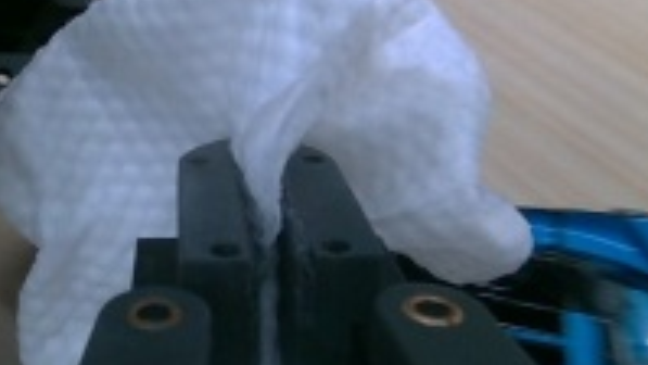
Measure point x=457, y=307 to point x=271, y=252, straight line. (Unit: inches) Digits only. 1.0
Point x=223, y=154 and point x=1, y=294: which is further from the camera? point x=1, y=294
Which object has the greater depth, point x=457, y=307 or point x=239, y=27? point x=239, y=27
Point x=21, y=125 is how far from the camera in inches? Digits only. 3.8
please estimate depth for point x=271, y=252
(Unit: inches) Digits only. 3.5
What's the spatial distance between point x=223, y=154 and point x=1, y=294 in inches? Digits only. 4.3
